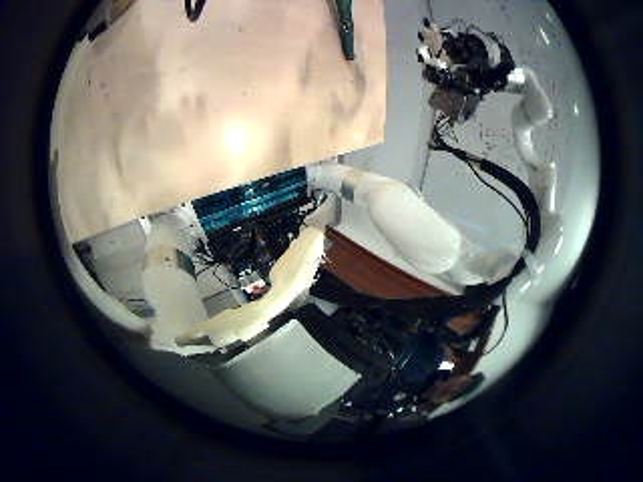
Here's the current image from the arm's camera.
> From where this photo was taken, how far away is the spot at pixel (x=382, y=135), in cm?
70.4cm.
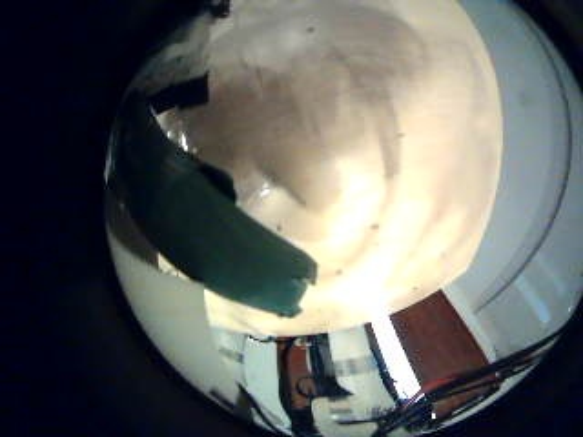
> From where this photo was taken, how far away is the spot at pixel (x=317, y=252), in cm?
11.0cm.
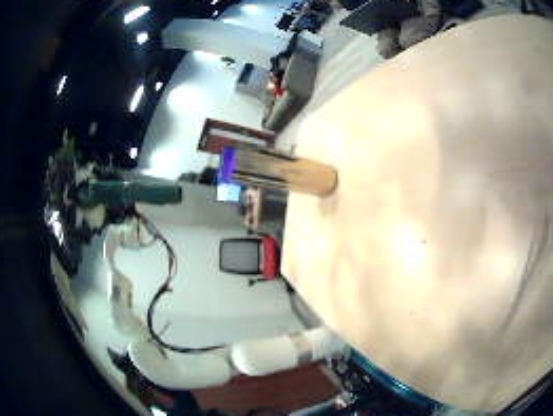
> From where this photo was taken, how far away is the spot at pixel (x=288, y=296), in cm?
223.4cm.
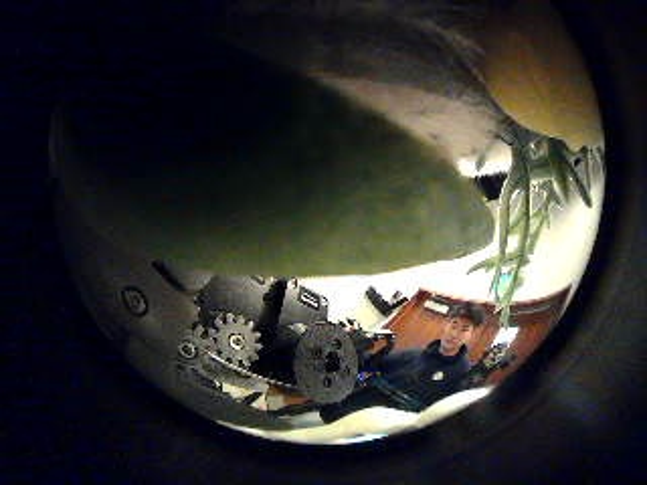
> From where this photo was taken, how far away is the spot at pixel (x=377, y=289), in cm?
103.7cm.
